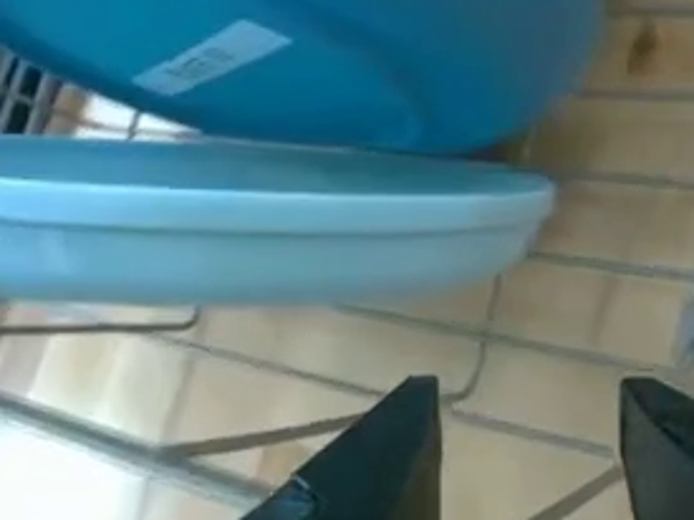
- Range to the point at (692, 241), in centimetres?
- The camera's distance to the point at (692, 241) comes out to 22.9 cm.
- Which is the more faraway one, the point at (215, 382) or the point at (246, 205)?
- Given the point at (215, 382) and the point at (246, 205), the farther one from the lens is the point at (215, 382).
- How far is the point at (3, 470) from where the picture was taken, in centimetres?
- The distance from the camera to the point at (3, 470) is 37.1 cm.
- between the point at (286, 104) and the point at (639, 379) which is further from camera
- Between the point at (639, 379) and the point at (286, 104), the one that lies farther from the camera is the point at (286, 104).
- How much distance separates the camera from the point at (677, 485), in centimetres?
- The z-distance from the camera to the point at (677, 485) is 8.1 cm.
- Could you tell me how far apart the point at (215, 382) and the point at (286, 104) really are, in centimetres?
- Straight-line distance, the point at (215, 382) to the point at (286, 104): 14.0 cm.
